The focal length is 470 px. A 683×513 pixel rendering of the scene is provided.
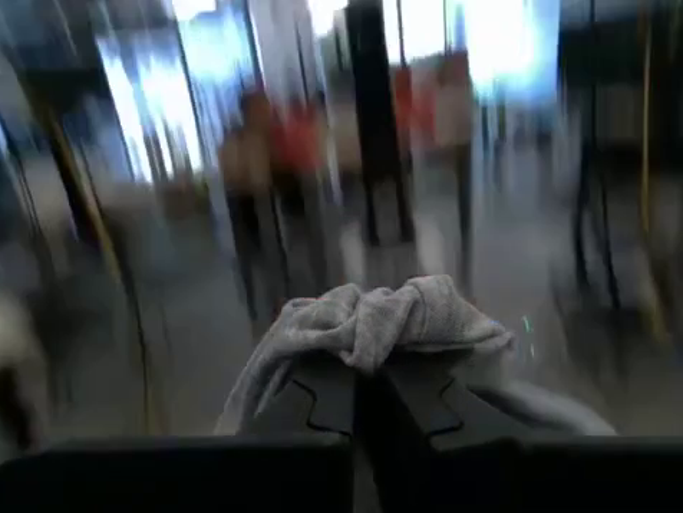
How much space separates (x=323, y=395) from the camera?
68 millimetres

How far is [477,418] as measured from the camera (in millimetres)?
63

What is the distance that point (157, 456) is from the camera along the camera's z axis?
3.4cm

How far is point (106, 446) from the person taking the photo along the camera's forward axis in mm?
34

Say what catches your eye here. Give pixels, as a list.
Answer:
- grey garment (358, 318)
